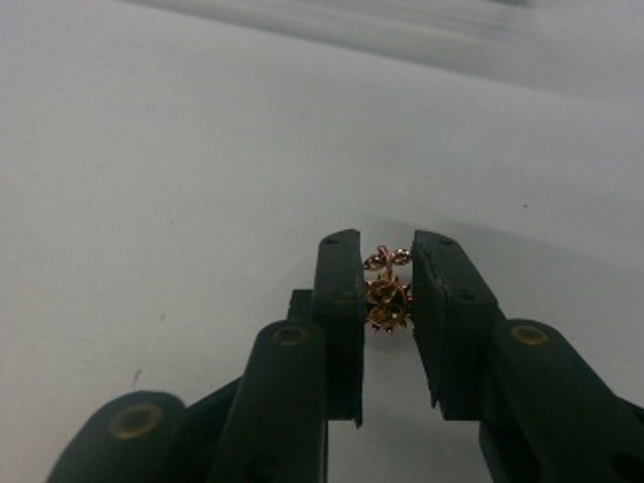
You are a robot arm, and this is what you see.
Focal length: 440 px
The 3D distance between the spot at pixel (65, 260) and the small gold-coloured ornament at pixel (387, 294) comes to 102 millimetres.
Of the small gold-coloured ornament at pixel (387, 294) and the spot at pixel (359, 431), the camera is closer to the small gold-coloured ornament at pixel (387, 294).
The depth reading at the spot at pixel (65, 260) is 137 millimetres.
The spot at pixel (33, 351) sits 136 millimetres from the camera.
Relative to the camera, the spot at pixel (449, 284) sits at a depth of 77 millimetres.
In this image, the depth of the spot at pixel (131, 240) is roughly 135 millimetres.
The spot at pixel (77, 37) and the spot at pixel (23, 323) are 92 millimetres apart.
